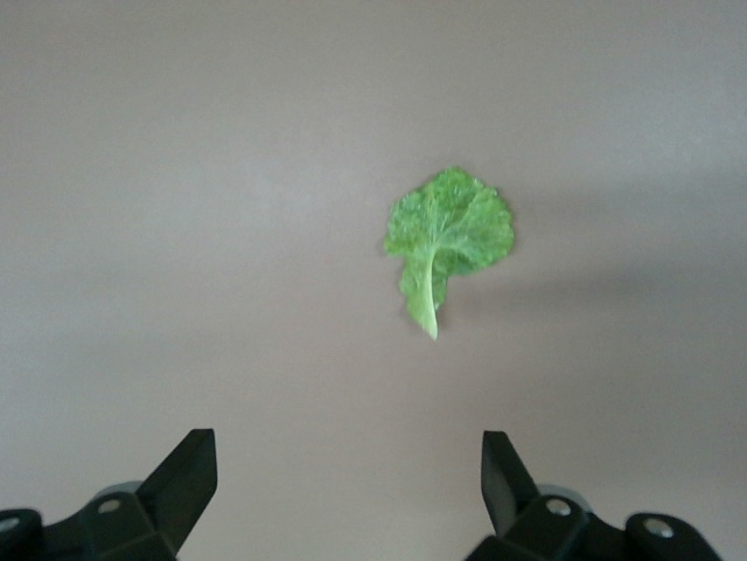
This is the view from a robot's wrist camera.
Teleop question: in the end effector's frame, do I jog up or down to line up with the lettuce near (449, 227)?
up
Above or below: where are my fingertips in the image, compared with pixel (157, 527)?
above
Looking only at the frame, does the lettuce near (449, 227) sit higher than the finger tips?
yes
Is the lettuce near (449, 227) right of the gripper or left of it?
right
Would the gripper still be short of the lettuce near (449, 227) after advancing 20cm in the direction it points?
yes
